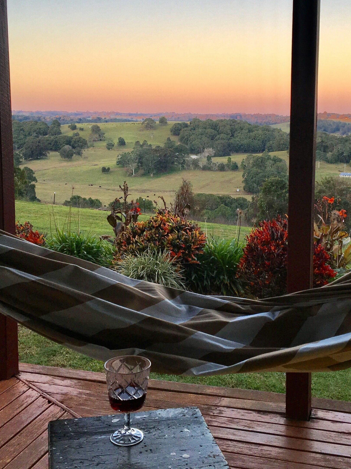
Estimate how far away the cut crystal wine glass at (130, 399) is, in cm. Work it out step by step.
Endpoints: (127, 355), (127, 446)
Actual size: about 20.1 cm
Size in pixels = 446 - 355 = 91 px
Focal length: about 520 px
Depth = focal length * actual size / size in pixels = 520 * 20.1 / 91 = 114.9 cm
